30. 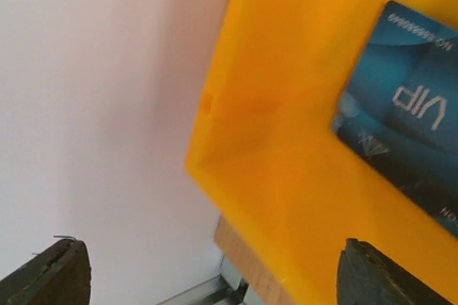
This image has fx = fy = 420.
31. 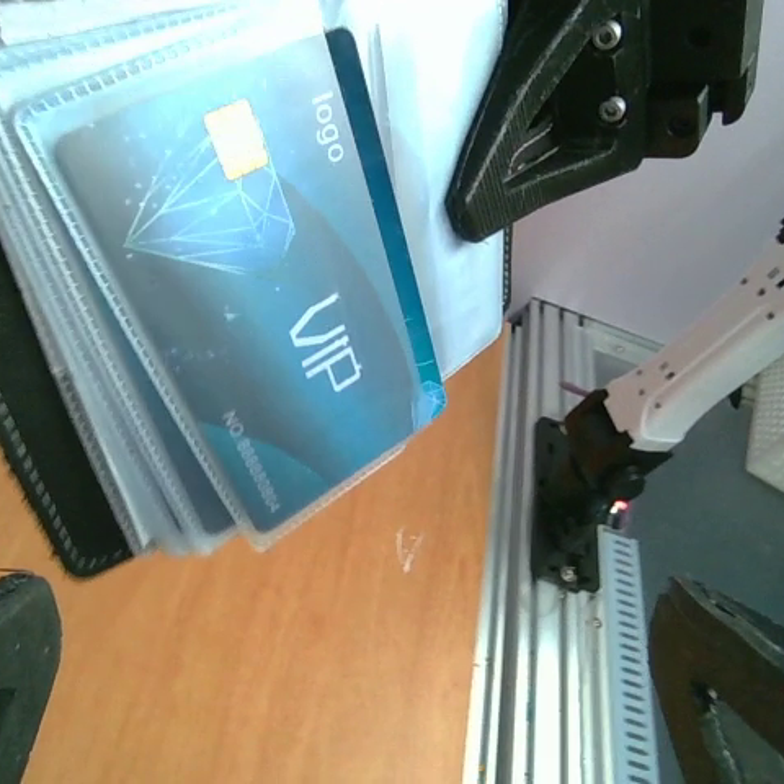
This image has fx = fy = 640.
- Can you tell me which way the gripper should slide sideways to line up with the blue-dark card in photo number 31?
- Left
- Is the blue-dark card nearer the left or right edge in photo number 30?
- Right
